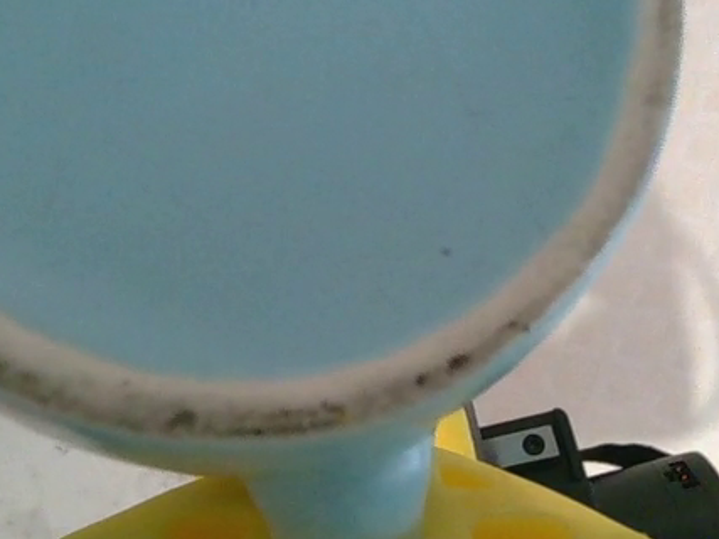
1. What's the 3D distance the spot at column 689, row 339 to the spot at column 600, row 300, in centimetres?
8.5 cm.
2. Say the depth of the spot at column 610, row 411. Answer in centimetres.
61.9 cm.
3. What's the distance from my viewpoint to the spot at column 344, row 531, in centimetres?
6.0 cm.
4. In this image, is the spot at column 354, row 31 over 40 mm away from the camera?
Yes.
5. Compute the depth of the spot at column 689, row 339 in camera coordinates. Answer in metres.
0.595 m.
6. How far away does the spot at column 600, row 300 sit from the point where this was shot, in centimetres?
63.6 cm.
